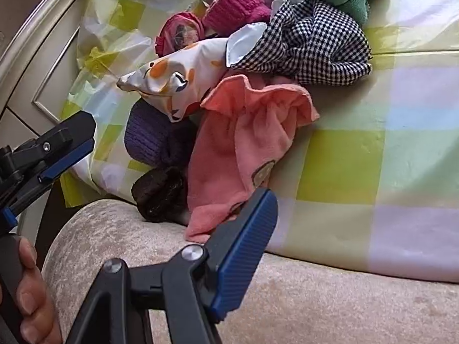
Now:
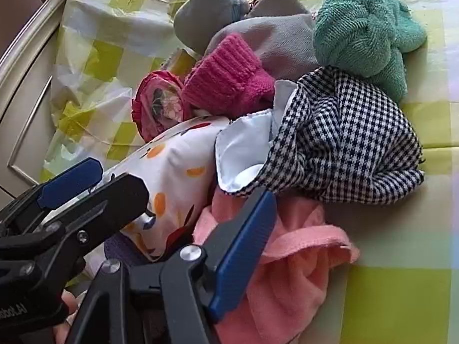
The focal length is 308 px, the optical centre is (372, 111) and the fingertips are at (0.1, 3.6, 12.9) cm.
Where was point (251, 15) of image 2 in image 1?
out of view
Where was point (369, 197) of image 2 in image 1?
[328, 72]
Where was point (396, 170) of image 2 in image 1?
[350, 61]
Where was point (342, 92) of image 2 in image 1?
[316, 10]
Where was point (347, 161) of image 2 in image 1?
[314, 46]
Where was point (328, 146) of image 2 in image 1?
[303, 39]
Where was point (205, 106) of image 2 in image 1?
[220, 28]
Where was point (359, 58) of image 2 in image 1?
out of view
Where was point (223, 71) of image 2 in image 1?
[236, 1]
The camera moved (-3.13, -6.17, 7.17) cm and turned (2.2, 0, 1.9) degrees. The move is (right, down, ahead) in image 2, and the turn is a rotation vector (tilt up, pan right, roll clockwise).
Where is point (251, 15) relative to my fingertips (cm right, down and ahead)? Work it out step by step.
Same point in image 1: out of view, so can't triangulate
Estimated depth: about 27.1 cm
Right of the camera: about -11.7 cm
Down from the camera: about -9.3 cm
From the fingertips = (right, down, depth) - fingertips = (-11.7, -9.3, 27.1) - (0.1, 3.6, 12.9) = (-11.8, -12.9, 14.2) cm
If I closed now, would that point be between the fingertips? no
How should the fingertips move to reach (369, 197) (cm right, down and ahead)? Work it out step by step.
Same point in image 1: (328, 72)
Lens distortion: small
Without the rotation = (328, 72) rotated by (-2.2, 0, -1.9) degrees = (327, 85)
Shift in y = 85 - 197 = -112 px
Pixels from centre = 85 - 111 = -26 px
Depth = (focal length * move down - pixels from centre * move ahead) / shift = (308 * (-6.17) - (-26) * 7.17) / (-112) = (-1900.36 - (-186.42)) / (-112) = -1713.94 / (-112) = 15.3 cm
Right of the camera = (x - centre x) * depth / focal length = (369 - 372) * 15.3 / 308 = -0.1 cm
Down from the camera = (y - centre y) * depth / focal length = (197 - 111) * 15.3 / 308 = 4.3 cm
From the fingertips = (right, down, depth) - fingertips = (-0.1, 4.3, 15.3) - (0.1, 3.6, 12.9) = (-0.2, 0.7, 2.4) cm
If I closed now, would that point be between the fingertips? no
